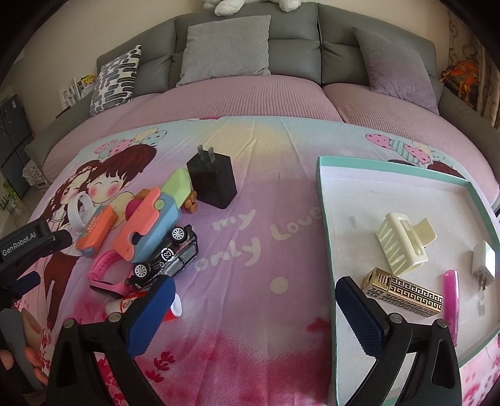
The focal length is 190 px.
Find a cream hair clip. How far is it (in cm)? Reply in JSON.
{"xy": [403, 244], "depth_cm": 11.7}
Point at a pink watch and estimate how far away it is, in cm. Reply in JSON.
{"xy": [100, 274], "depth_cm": 14.9}
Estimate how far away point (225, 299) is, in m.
0.142
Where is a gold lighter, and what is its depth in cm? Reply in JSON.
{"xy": [403, 292], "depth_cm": 10.4}
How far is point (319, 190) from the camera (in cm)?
17.3
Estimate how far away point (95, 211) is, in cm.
19.2
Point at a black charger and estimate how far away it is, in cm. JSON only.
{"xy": [212, 181], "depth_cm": 17.4}
